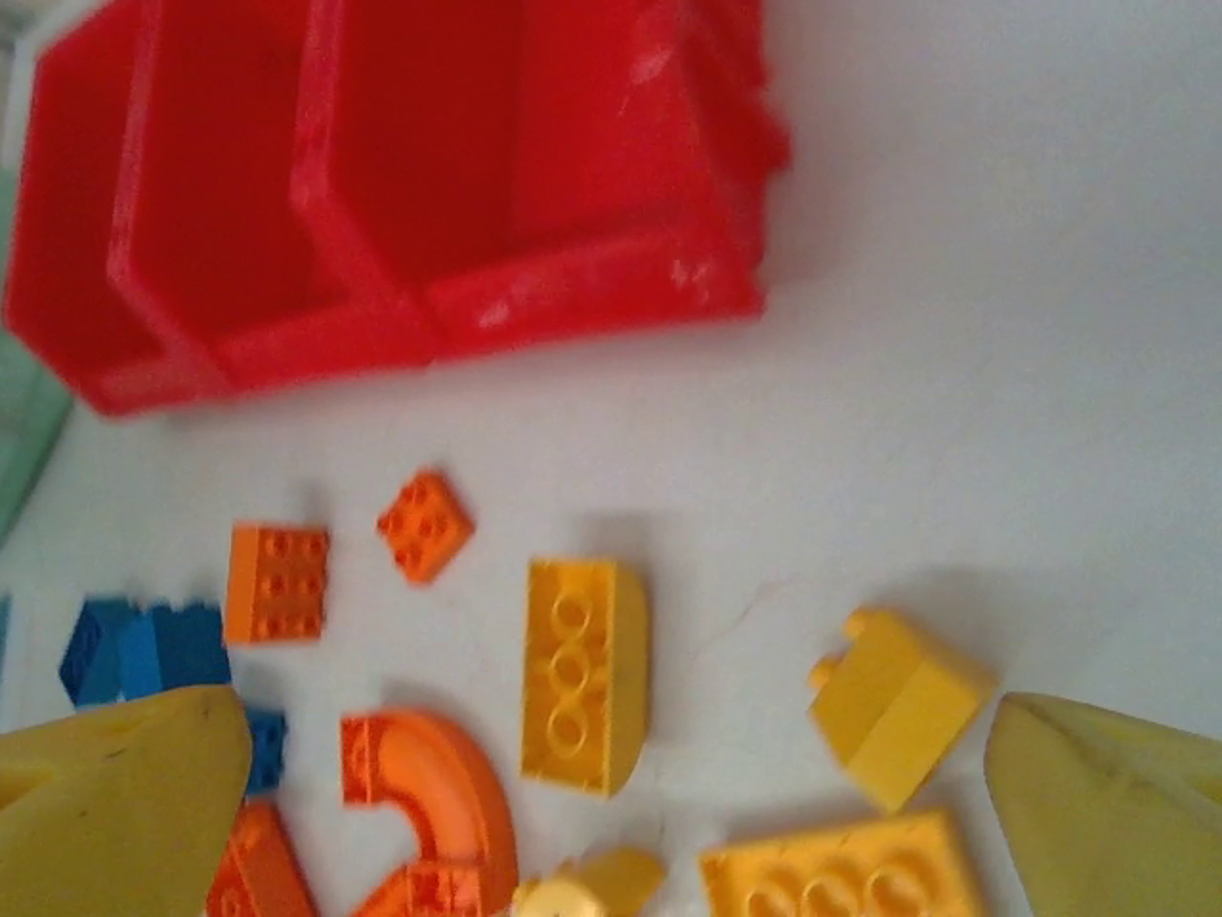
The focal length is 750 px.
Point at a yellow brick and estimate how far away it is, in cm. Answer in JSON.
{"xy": [587, 673], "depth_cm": 20.9}
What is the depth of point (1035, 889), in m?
0.085
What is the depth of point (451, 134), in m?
0.250
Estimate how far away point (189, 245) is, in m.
0.296
